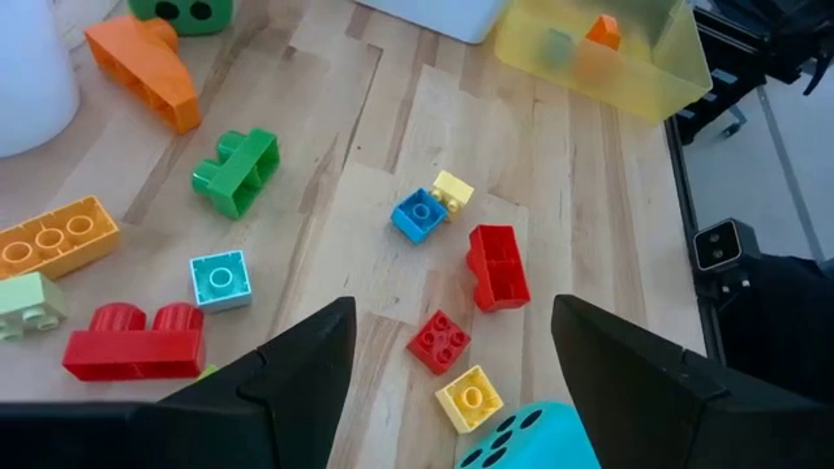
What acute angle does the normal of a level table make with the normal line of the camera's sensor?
32°
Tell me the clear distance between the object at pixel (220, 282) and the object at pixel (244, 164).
3 cm
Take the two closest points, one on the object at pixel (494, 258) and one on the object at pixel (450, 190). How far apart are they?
2 cm
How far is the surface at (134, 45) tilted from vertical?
89°
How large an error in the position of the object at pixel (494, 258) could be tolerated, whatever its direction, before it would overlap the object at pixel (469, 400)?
4 cm
